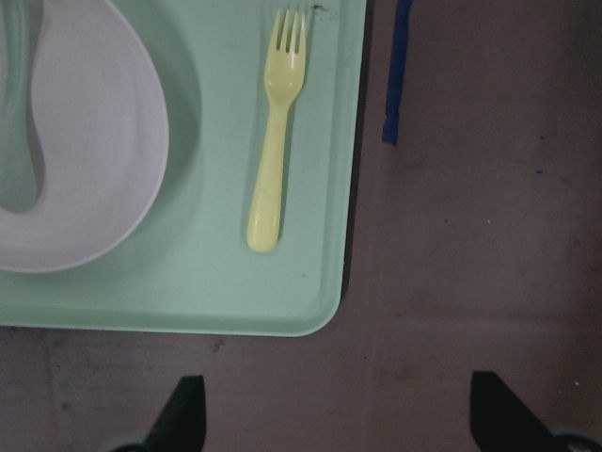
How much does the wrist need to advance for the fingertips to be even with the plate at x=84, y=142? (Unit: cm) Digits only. 13.9
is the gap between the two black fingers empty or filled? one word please empty
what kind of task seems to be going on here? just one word tableware-arranging
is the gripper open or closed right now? the gripper is open.
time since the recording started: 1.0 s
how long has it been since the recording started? it's been 1.0 s since the recording started.
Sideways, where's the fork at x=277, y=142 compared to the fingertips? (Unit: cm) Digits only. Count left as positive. 3.0
